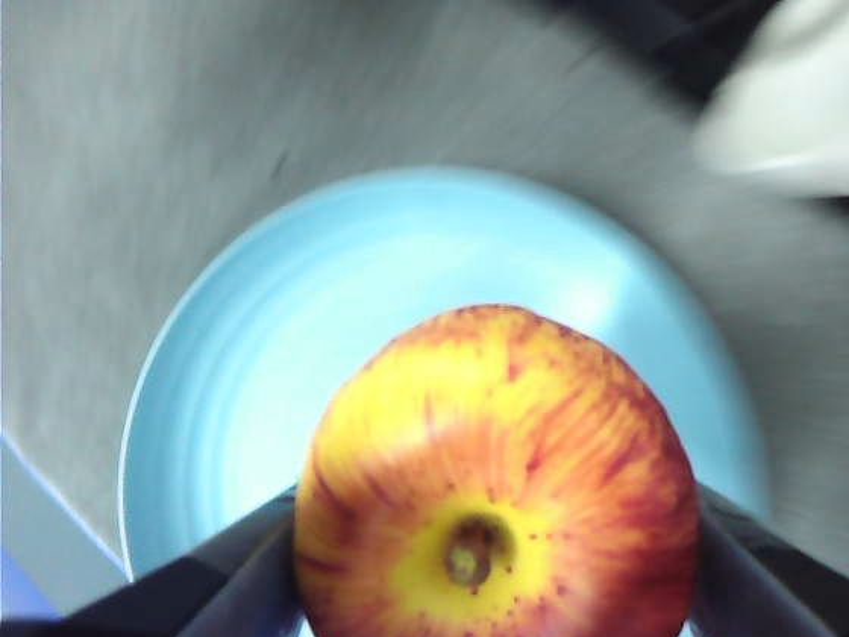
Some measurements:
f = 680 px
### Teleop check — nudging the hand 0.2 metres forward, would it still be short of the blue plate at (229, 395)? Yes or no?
no

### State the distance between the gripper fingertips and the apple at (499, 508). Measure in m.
0.040

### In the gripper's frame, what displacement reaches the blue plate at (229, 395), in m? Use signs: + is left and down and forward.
0.094, 0.026, 0.107

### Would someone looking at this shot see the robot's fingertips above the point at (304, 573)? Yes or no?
yes

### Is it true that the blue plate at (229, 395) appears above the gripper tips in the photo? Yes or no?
yes

